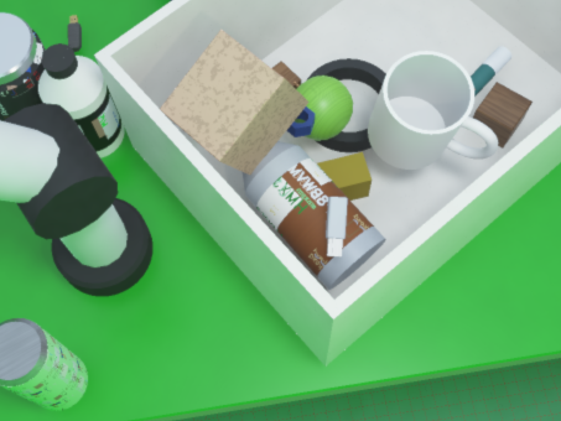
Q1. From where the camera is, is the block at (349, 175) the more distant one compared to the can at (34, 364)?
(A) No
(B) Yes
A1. (B)

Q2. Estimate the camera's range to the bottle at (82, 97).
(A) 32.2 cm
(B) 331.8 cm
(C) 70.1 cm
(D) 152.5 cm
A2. (C)

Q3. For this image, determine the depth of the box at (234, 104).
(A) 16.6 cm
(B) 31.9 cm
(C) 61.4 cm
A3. (C)

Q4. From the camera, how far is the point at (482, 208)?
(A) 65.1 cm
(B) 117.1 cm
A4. (A)

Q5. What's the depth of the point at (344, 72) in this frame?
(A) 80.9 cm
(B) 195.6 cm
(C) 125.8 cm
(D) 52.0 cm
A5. (A)

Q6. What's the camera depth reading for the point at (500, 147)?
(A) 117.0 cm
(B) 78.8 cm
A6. (B)

